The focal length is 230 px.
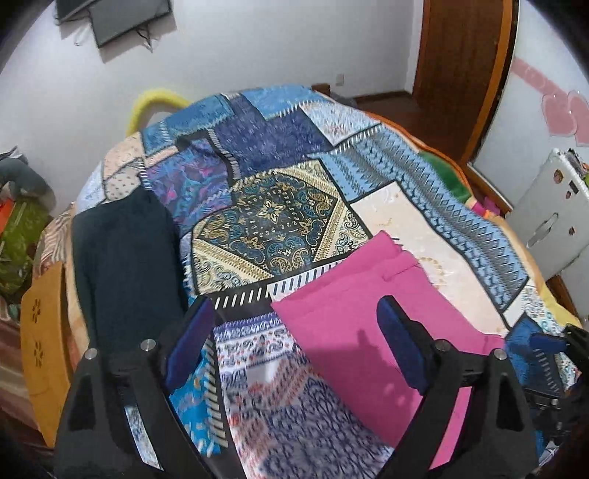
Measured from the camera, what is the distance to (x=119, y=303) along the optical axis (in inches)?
9.12

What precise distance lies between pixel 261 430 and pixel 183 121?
2.121 ft

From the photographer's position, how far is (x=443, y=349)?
62 millimetres

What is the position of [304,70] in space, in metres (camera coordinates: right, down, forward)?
(0.061, -1.118, 1.218)

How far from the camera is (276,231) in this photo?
0.299 m

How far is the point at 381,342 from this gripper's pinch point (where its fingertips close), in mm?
123

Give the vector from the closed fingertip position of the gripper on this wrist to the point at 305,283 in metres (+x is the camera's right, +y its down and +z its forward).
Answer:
(0.012, 0.020, 0.137)

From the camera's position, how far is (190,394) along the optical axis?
6.80 inches

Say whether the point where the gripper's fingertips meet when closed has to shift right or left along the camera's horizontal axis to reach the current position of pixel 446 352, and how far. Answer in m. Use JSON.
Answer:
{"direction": "right", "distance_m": 0.055}

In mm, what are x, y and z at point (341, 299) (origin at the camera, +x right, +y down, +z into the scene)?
(50, 67, 238)

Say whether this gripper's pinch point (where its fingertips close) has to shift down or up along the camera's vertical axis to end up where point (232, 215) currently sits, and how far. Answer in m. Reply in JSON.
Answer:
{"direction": "up", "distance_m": 0.065}

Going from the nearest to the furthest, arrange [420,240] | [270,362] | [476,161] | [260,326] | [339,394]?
[339,394]
[270,362]
[260,326]
[420,240]
[476,161]

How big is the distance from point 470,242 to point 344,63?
166.3 cm

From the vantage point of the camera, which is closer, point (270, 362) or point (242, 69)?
point (270, 362)

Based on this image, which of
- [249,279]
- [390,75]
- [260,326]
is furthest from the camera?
[390,75]

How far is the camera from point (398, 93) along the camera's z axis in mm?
1721

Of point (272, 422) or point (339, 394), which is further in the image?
point (339, 394)

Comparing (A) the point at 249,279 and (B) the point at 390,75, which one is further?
(B) the point at 390,75

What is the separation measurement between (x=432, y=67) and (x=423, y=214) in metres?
1.996

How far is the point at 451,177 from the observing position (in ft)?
1.099

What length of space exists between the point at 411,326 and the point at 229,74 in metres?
1.421

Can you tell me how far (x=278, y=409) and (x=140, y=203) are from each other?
13.60 inches

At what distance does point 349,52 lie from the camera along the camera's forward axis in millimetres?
1216

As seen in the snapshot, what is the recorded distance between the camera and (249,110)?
0.475 metres

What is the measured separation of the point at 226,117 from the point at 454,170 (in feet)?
1.701

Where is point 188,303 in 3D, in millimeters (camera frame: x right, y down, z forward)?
(-130, 80, 244)

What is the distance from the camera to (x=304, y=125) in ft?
1.472
